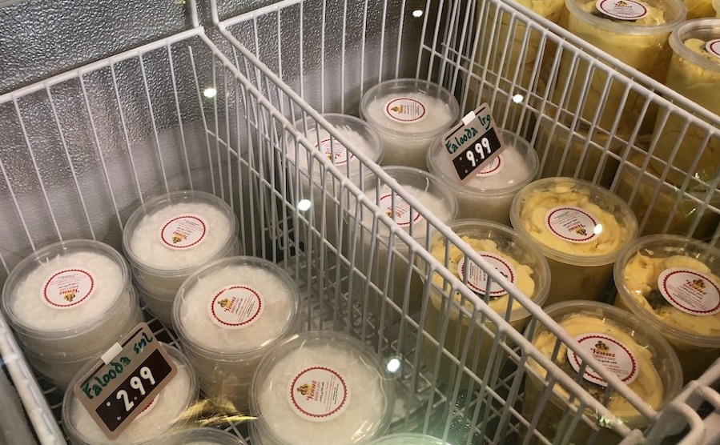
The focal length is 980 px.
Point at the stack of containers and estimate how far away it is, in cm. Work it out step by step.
Pixel: (235, 322)
Edge pixels: (207, 395), (257, 259)
Size in pixels = sqrt((257 - 207)**2 + (395 - 259)**2) = 145 px
Actual size ~ 12.7 cm
Depth = focal length * actual size / size in pixels = 980 * 12.7 / 145 = 85.8 cm
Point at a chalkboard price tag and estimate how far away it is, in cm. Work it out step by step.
Pixel: (472, 143)
Edge pixels: (460, 182), (487, 104)
Size in pixels = sqrt((487 - 460)**2 + (182 - 104)**2) = 83 px
Actual size ~ 7.6 cm
Depth = focal length * actual size / size in pixels = 980 * 7.6 / 83 = 89.7 cm
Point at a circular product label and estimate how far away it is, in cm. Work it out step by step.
Pixel: (605, 357)
Edge pixels: (568, 348), (637, 370)
Size in pixels = sqrt((637 - 568)**2 + (370 - 348)**2) = 72 px
Actual size ~ 5.8 cm
Depth = focal length * actual size / size in pixels = 980 * 5.8 / 72 = 78.9 cm
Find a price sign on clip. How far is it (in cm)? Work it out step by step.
Pixel: (125, 381)
Edge pixels: (94, 420), (158, 340)
Size in pixels = sqrt((158 - 94)**2 + (420 - 340)**2) = 102 px
Actual size ~ 8.0 cm
Depth = focal length * actual size / size in pixels = 980 * 8.0 / 102 = 76.9 cm
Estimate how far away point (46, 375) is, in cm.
87.4
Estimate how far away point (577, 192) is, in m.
0.92
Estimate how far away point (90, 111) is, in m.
0.87
